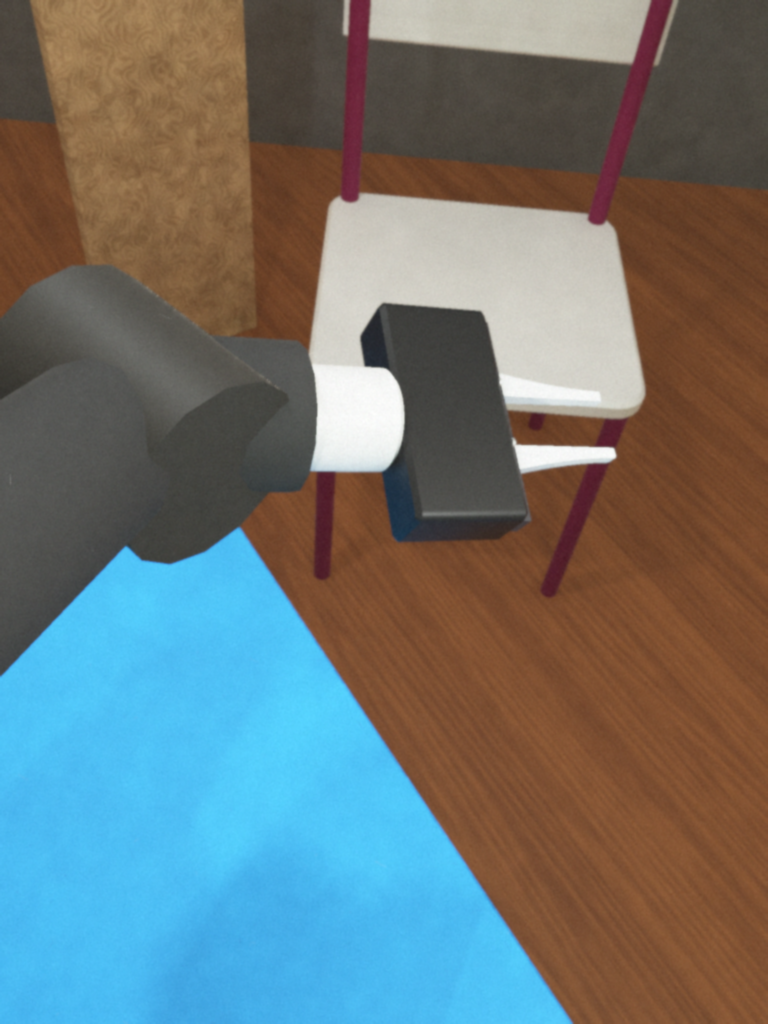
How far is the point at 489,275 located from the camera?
1.320 metres

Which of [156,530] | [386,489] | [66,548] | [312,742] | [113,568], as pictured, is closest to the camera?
[66,548]

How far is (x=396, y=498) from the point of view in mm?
440

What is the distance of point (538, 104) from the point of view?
2209mm

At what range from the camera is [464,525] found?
1.427ft

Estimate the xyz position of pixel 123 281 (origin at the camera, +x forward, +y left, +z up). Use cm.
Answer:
(40.0, 11.3, 10.0)

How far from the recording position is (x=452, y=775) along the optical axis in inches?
52.77

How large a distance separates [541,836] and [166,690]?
802 millimetres

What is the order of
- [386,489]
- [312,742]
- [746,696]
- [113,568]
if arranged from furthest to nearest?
1. [746,696]
2. [113,568]
3. [312,742]
4. [386,489]

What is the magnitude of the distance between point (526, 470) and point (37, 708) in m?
0.396

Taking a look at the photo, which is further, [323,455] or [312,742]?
[312,742]

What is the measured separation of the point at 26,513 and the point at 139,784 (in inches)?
15.28

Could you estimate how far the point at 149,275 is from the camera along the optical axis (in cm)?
165.2

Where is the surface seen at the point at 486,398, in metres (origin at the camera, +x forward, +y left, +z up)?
(0.457, -0.051, 0.056)

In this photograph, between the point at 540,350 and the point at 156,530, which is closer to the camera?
the point at 156,530

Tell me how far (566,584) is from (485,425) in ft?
3.783

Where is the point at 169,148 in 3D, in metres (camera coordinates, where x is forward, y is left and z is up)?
(1.497, 0.347, 0.587)

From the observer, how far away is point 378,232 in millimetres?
1362

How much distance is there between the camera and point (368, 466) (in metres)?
0.437

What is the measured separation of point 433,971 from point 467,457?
0.332 meters

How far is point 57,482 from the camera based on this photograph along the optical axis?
0.985 ft

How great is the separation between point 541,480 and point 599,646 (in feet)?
1.146
